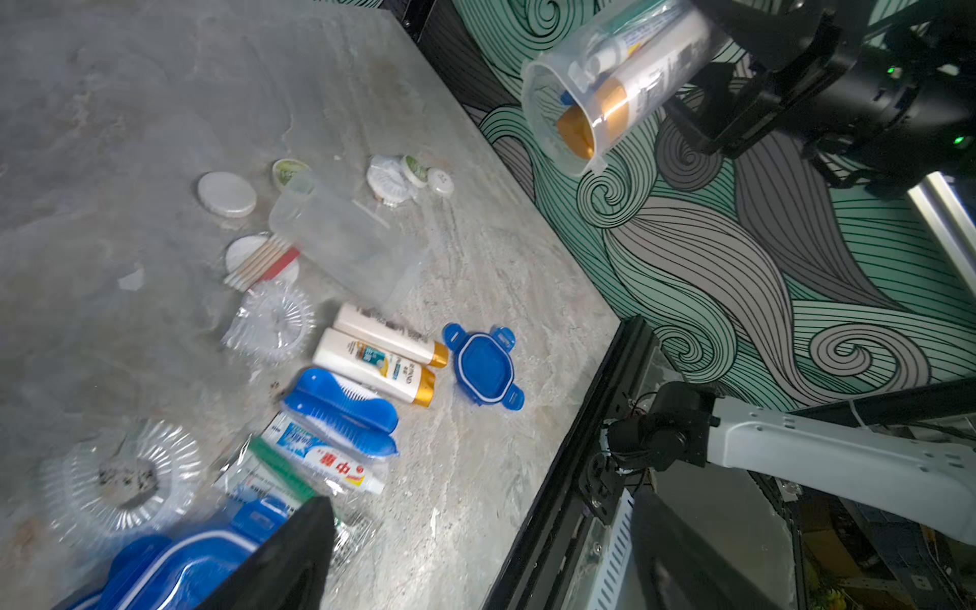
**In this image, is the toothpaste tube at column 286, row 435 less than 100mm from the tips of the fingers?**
No

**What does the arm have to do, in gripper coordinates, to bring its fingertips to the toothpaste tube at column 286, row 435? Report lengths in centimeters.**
16.2cm to the left; 12.7cm down; 14.8cm forward

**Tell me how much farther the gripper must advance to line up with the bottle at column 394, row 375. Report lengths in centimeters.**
~21.0cm

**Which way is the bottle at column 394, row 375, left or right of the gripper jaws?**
Left

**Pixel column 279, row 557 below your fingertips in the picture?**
Yes

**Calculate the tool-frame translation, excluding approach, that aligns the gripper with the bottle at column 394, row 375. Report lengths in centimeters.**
8.4cm to the left; 11.7cm down

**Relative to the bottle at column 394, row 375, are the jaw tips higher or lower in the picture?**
Lower

